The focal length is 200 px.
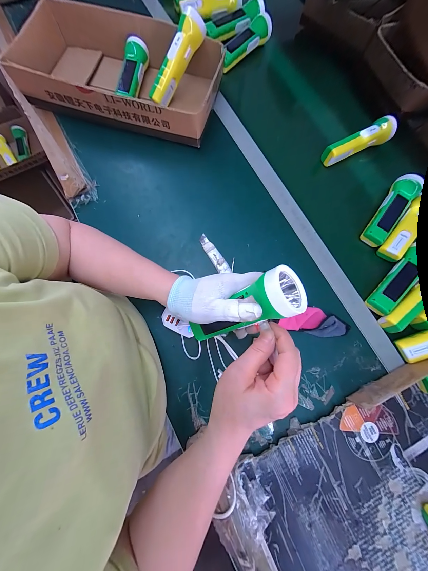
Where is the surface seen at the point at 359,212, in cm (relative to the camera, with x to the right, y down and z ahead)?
(34.2, -17.2, 47.6)

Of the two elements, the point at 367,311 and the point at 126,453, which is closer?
the point at 126,453

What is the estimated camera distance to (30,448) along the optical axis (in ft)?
0.513

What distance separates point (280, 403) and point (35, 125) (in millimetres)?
672

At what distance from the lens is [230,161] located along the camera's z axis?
46.7cm

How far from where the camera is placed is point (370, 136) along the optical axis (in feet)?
1.526

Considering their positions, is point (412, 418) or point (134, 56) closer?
point (412, 418)

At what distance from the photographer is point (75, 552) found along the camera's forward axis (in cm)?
15.3

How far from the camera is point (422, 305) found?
37.9 centimetres

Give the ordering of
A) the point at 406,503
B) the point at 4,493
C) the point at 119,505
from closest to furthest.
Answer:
the point at 4,493
the point at 119,505
the point at 406,503

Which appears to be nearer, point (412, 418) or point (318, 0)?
point (412, 418)

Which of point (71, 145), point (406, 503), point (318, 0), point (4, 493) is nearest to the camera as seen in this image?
point (4, 493)

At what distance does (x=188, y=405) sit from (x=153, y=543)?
0.538ft

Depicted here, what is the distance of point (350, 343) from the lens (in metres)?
0.391

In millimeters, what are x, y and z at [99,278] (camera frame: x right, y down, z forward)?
(-158, -9, 280)

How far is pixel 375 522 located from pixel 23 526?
48.7 centimetres

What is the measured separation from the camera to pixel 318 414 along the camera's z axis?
0.361 meters

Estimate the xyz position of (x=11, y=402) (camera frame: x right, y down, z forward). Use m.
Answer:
(-0.156, 0.090, 0.156)

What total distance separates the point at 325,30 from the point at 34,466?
3.322 feet

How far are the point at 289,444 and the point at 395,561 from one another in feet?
0.744

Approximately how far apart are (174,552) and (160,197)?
0.533 m

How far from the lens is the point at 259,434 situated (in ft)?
1.175

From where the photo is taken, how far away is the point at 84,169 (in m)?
0.454
